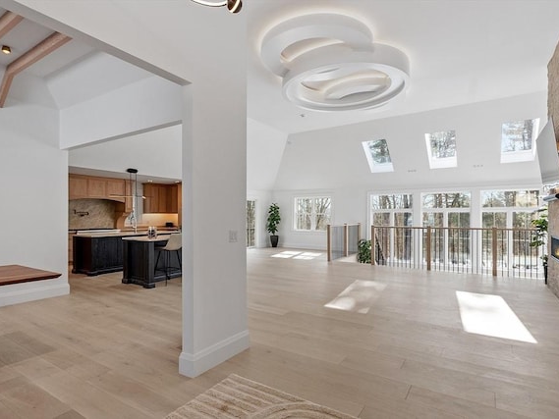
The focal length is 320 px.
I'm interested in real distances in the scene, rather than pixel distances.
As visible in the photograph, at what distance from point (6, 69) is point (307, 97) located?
4407 mm

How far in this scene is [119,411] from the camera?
205cm

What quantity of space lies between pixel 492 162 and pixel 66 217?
9.76m

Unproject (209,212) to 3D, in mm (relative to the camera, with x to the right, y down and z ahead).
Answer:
(-585, 24, 2663)

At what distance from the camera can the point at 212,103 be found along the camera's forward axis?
2.72 meters

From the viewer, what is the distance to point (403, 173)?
972 centimetres

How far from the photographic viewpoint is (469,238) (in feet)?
30.2

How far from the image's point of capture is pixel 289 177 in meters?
11.8

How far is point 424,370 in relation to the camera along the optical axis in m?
2.59

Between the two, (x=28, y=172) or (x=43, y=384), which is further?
(x=28, y=172)

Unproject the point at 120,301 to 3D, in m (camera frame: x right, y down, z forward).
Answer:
(-2.33, 1.35, 4.66)

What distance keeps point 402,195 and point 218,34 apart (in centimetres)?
888

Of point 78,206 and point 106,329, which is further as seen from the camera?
point 78,206

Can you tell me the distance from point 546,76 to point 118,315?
25.5ft

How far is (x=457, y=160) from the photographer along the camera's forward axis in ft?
28.7

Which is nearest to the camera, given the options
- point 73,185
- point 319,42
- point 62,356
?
point 62,356

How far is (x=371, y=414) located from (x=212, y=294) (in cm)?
145

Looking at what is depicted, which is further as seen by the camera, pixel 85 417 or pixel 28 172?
pixel 28 172

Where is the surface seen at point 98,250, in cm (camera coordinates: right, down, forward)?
(-386, 88, 678)

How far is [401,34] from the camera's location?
13.6 ft

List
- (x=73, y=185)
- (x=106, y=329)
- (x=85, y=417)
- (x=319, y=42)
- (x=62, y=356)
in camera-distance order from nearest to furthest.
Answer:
(x=85, y=417)
(x=62, y=356)
(x=106, y=329)
(x=319, y=42)
(x=73, y=185)

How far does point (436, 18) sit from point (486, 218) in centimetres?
726

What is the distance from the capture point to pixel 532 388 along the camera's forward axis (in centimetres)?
233
